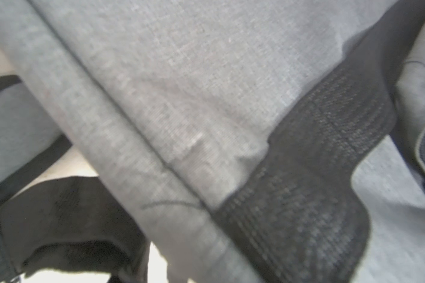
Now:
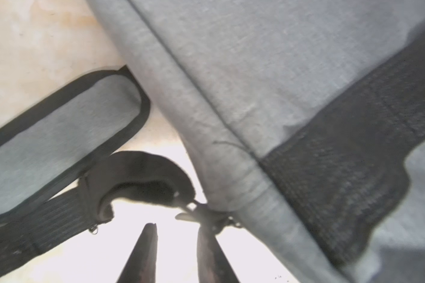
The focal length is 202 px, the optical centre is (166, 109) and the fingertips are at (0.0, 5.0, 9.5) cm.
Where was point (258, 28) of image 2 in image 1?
[200, 35]
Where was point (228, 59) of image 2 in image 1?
[165, 73]
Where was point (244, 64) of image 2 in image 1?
[185, 79]
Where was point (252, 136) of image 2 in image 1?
[200, 181]
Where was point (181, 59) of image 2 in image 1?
[96, 73]
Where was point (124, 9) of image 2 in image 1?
out of view
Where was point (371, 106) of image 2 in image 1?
[316, 124]
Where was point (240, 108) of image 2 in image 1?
[182, 142]
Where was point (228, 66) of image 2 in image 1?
[166, 81]
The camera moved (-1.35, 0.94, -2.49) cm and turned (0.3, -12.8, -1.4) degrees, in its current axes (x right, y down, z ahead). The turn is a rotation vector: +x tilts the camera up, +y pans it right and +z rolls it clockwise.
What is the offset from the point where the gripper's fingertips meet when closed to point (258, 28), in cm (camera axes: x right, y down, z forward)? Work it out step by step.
Match in image 1: (200, 35)
Lens distortion: small
Corrected for the turn = (200, 35) rotated by (-0.3, 12.8, 1.4) degrees = (251, 33)
Shift in x = 251 - 258 = -7 px, too small to triangulate
Depth by eye ≈ 9.2 cm
Right of the camera ≈ 4.2 cm
Down from the camera ≈ -3.4 cm
Offset = (right, down, depth) - fingertips = (4.2, -3.4, 9.2) - (0.0, 5.0, 9.5) = (4.2, -8.4, -0.3) cm
Between the fingers? no
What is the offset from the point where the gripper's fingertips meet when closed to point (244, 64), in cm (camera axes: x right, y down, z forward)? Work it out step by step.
Match in image 1: (185, 79)
Lens distortion: small, but non-square pixels can throw off triangulation
Depth by eye ≈ 8.6 cm
Right of the camera = (x - centre x) · depth / focal length = (244 - 166) · 8.6 / 202 = 3.3 cm
Down from the camera = (y - centre y) · depth / focal length = (64 - 109) · 8.6 / 202 = -1.9 cm
Offset = (right, down, depth) - fingertips = (3.3, -1.9, 8.6) - (0.0, 5.0, 9.5) = (3.3, -6.9, -0.9) cm
Between the fingers? no
